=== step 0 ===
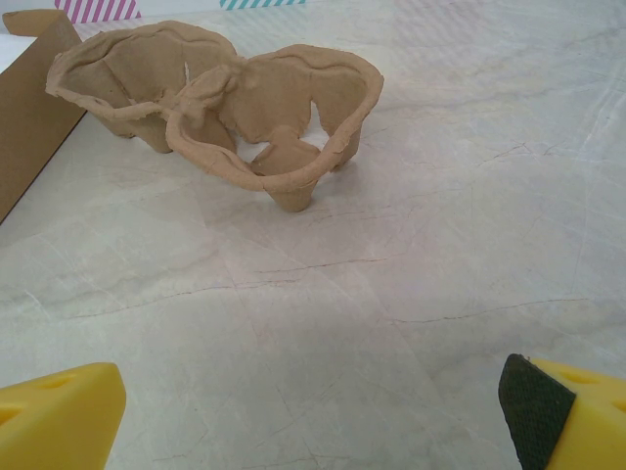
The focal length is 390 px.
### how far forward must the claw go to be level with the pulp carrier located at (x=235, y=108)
Approx. 0.180 m

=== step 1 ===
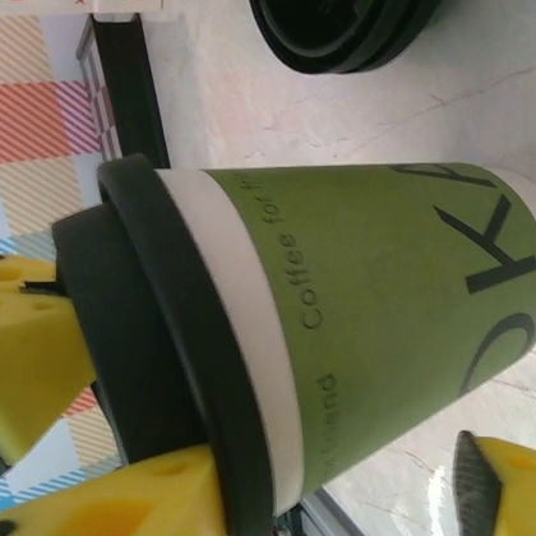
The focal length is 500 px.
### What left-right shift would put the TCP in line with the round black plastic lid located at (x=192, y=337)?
Left by 0.025 m

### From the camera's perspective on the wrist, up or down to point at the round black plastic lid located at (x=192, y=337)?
Up

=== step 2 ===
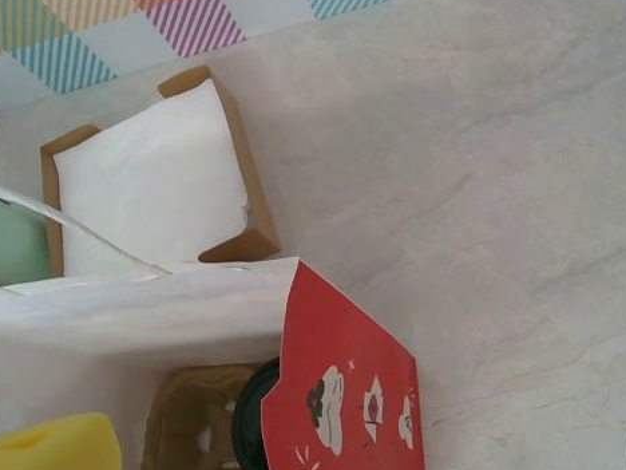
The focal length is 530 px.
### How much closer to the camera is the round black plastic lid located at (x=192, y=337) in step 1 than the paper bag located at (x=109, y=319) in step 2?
0.209 m

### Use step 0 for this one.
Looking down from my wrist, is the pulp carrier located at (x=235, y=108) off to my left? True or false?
True

